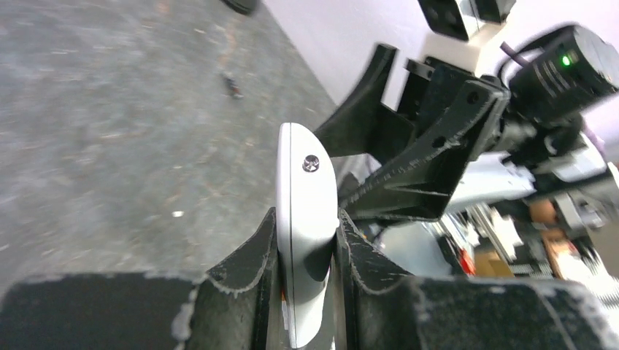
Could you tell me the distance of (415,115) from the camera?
26.4 cm

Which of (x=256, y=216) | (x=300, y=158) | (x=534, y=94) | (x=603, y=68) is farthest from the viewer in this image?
(x=256, y=216)

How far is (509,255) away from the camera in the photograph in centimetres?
125.3

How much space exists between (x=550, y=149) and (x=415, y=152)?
6.93 inches

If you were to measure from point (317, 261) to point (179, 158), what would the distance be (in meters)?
0.304

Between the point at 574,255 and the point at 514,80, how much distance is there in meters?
3.501

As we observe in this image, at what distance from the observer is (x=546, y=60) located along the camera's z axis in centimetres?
23.0

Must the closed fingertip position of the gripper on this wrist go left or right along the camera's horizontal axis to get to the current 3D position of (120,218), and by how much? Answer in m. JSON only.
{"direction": "left", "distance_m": 0.178}

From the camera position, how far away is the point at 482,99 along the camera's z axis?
0.619 ft

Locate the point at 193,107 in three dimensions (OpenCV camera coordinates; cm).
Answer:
(-15.6, -8.7, 40.4)

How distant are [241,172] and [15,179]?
225mm

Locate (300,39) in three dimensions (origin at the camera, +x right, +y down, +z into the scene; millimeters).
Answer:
(-30, -294, 679)

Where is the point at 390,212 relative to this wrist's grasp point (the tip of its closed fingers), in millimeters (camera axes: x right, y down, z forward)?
(57, 7, 78)

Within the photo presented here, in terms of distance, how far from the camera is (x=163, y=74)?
1.274 ft

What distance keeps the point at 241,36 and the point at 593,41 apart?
47.6cm

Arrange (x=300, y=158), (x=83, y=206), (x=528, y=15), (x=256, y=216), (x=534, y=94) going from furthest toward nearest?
(x=528, y=15)
(x=256, y=216)
(x=83, y=206)
(x=534, y=94)
(x=300, y=158)

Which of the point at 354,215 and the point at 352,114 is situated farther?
the point at 352,114

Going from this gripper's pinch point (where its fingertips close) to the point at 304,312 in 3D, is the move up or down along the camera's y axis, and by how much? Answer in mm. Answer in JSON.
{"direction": "down", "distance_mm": 29}

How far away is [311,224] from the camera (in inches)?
3.94

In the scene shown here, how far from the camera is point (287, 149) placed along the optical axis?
0.340ft

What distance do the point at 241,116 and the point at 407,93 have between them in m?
0.272

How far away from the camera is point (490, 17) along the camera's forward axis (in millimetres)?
208

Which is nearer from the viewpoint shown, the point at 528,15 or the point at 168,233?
the point at 168,233

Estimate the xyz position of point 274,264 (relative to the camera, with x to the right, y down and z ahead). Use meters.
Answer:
(-0.011, 0.024, 0.086)

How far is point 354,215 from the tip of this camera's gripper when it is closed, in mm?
78

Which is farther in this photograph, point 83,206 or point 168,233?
point 168,233

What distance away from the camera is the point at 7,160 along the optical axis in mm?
246
